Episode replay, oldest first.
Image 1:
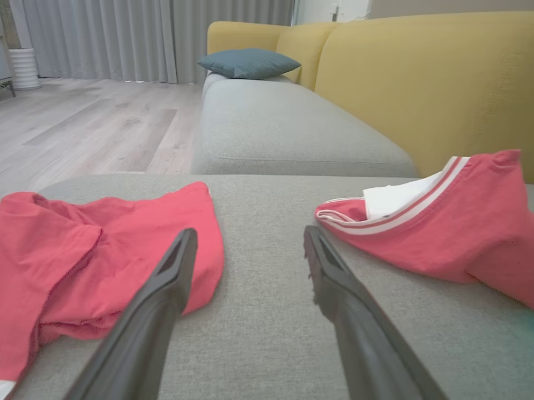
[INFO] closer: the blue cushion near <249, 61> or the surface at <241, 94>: the surface at <241, 94>
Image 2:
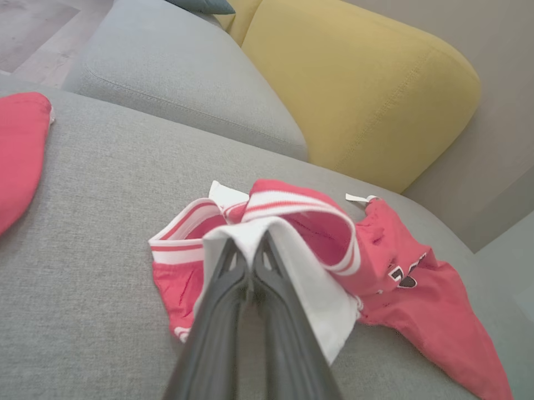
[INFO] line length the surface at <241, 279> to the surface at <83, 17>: 230.7 centimeters
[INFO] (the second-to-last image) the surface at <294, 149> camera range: 64.4 centimeters
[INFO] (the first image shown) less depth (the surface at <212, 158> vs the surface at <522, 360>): the surface at <522, 360>
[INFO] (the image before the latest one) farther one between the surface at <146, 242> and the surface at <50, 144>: the surface at <50, 144>
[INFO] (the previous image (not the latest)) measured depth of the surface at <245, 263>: 25.5 centimeters
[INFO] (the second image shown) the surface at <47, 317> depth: 13.6 centimeters
